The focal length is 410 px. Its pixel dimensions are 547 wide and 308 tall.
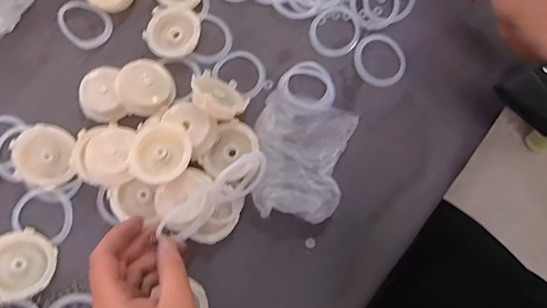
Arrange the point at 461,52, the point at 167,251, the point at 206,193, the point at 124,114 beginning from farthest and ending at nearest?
the point at 461,52 > the point at 124,114 > the point at 206,193 > the point at 167,251

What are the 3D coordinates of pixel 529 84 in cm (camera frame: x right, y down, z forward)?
(20.3, -5.5, 32.2)

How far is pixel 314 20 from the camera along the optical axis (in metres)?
0.430

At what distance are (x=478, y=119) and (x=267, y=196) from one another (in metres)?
0.222

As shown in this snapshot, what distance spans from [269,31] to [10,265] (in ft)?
1.060

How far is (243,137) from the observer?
37.4cm

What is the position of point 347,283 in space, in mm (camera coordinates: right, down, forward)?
(66, 115, 359)

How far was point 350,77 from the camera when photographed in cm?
41.2

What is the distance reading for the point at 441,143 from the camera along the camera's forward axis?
393 millimetres

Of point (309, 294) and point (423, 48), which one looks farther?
point (423, 48)

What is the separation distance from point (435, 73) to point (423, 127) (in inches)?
2.43

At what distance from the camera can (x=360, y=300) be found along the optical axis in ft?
1.163

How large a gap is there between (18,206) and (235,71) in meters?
0.236

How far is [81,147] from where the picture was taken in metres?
0.361

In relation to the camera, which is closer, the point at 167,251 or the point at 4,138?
the point at 167,251

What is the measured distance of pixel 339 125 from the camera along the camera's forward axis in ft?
1.241

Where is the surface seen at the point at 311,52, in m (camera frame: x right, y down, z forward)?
(0.039, -0.105, 0.421)

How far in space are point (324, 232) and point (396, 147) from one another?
0.357ft

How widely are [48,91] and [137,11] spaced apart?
0.398 ft

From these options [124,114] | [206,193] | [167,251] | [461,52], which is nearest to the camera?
[167,251]

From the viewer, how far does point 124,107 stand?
378 mm

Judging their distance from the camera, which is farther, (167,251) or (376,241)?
(376,241)

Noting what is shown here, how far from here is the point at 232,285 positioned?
358 millimetres
